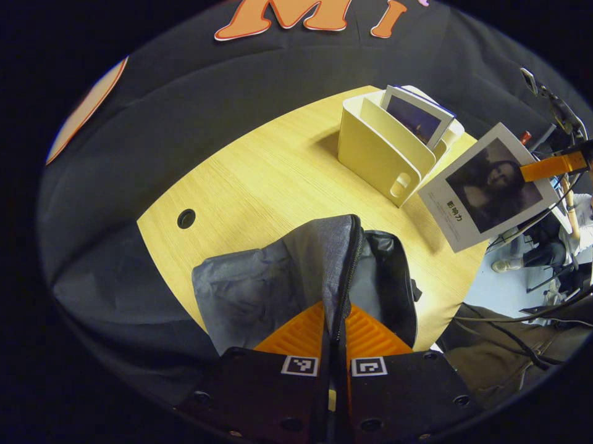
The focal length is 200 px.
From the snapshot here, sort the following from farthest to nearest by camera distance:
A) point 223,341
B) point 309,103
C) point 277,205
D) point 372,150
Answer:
point 309,103 > point 277,205 > point 372,150 > point 223,341

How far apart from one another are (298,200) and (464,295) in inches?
19.13

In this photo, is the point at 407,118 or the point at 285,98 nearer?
the point at 407,118

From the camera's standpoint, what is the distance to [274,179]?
470mm

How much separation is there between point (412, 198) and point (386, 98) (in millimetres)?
295

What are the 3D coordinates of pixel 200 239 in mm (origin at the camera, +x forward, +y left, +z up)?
(415, 222, -43)

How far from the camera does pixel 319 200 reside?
43.9 cm

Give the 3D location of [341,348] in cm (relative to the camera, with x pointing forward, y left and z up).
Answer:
(7.7, -1.9, -7.1)

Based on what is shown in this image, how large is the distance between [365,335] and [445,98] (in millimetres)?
1217

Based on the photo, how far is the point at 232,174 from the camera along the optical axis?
1.594 ft

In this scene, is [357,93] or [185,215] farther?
[357,93]

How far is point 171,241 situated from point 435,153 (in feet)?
2.35

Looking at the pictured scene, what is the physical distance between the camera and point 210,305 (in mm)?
321

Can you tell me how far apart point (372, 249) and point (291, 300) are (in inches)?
7.30

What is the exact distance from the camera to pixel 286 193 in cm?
45.0

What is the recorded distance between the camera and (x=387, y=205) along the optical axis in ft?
1.40

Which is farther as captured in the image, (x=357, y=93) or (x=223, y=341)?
(x=357, y=93)

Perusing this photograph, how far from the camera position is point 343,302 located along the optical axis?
0.11 metres

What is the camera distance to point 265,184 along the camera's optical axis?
46.5cm

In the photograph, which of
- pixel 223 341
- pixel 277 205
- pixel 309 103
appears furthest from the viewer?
pixel 309 103

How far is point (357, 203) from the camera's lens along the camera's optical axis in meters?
0.43

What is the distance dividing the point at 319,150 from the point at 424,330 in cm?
57.1

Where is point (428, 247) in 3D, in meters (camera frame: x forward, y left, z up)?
(0.378, -0.301, -0.067)
